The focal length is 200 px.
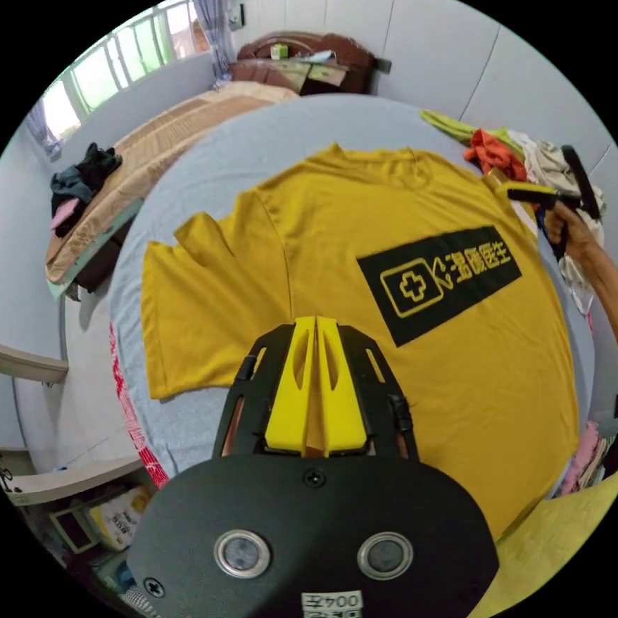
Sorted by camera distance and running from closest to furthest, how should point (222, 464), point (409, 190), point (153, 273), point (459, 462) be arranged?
point (222, 464) → point (459, 462) → point (153, 273) → point (409, 190)

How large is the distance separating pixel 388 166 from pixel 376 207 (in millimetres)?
149

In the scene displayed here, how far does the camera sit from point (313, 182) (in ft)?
1.03

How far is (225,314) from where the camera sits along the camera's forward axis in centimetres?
23.7

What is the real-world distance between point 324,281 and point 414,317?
5.16 inches

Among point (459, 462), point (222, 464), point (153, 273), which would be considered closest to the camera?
point (222, 464)

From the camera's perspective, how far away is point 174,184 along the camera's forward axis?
337mm

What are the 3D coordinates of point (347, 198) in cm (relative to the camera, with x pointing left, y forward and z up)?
(-6.3, 30.4, 18.8)

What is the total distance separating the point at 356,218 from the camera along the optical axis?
290mm

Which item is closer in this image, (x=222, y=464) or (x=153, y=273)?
(x=222, y=464)

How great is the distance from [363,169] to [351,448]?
0.43 meters

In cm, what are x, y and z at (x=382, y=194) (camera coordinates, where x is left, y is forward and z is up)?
(-12.9, 31.0, 20.7)

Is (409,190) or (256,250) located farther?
(409,190)

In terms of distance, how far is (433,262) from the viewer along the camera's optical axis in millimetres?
270

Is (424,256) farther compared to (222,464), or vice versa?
(424,256)

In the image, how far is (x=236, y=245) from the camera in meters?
0.27

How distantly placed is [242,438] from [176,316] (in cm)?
24.7

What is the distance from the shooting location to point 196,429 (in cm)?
20.0

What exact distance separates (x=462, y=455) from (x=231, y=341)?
366 millimetres

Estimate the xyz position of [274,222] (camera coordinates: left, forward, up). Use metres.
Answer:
(0.053, 0.283, 0.130)

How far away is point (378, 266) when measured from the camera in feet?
0.87

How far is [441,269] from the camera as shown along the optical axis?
10.51 inches

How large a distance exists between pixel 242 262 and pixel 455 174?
21.29 inches
